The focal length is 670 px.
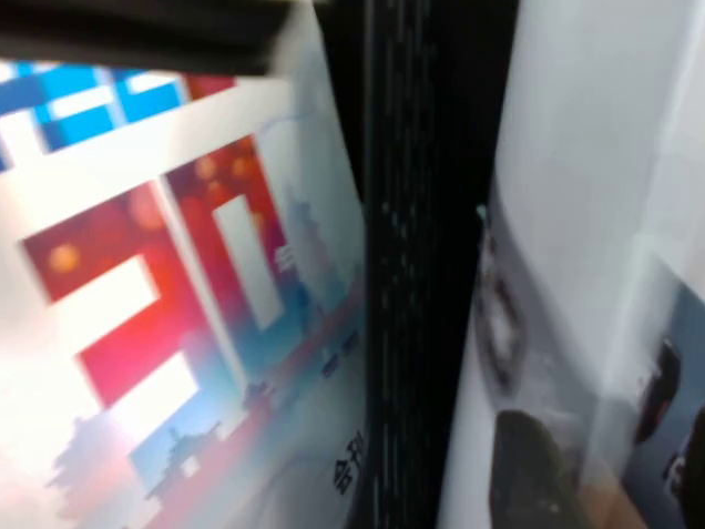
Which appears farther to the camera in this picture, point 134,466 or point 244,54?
point 244,54

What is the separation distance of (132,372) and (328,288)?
0.106 meters

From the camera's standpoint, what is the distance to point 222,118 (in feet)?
0.704

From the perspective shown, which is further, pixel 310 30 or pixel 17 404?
pixel 310 30

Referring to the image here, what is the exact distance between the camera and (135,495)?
16.8cm

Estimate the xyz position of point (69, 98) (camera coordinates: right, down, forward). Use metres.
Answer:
(-0.069, -0.041, 0.164)

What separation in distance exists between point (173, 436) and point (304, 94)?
142mm

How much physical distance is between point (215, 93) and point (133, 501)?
0.123 metres

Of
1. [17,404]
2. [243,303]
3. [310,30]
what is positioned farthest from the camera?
[310,30]

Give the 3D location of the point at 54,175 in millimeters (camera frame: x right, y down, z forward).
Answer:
(-70, -21, 157)

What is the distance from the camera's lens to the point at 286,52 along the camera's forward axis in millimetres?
253

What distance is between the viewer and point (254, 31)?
236 mm

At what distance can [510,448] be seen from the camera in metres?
0.098

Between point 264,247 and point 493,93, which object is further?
point 493,93

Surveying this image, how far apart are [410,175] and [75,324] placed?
14.1 cm

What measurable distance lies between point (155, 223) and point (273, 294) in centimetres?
5.7

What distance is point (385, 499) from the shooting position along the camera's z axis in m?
0.233

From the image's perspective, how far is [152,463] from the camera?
174mm

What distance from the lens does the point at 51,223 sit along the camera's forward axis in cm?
15.5

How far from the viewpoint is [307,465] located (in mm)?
237

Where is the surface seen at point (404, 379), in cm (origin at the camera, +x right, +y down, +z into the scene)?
(1.9, 4.3, 25.0)

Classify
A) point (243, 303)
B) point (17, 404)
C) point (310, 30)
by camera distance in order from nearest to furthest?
point (17, 404) < point (243, 303) < point (310, 30)

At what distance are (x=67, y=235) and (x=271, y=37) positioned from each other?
0.396 ft
